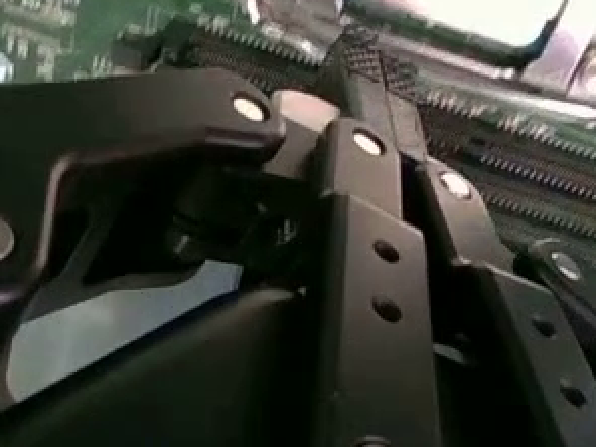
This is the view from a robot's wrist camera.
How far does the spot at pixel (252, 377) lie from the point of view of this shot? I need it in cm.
about 7.8 cm
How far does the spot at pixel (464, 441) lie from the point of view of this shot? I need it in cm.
about 8.3 cm
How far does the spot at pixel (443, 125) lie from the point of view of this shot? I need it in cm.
about 18.0 cm
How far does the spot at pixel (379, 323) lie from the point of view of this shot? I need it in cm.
about 8.1 cm
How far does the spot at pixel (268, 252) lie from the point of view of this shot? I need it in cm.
about 11.1 cm
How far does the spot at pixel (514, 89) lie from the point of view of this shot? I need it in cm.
about 16.9 cm
